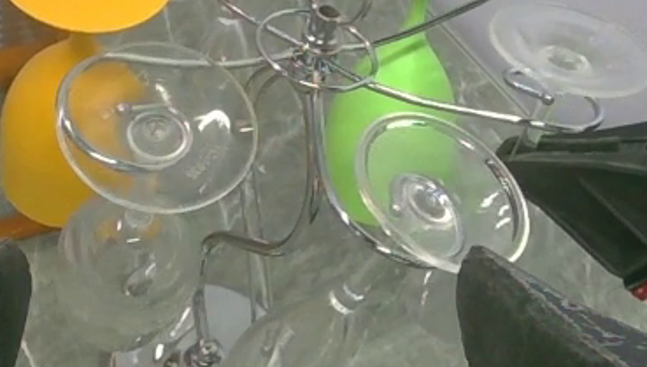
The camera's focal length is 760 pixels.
pixel column 444, row 216 z-depth (centimeters) = 26
pixel column 518, row 341 observed depth (centimeters) = 11
pixel column 397, row 64 z distance from camera (centimeters) = 41
measured depth of pixel column 611, row 281 (centimeters) = 75
measured distance pixel column 611, row 281 to pixel column 444, row 216 (centimeters) = 55
additional distance pixel column 63, row 357 beyond pixel column 542, row 150 (centimeters) = 19
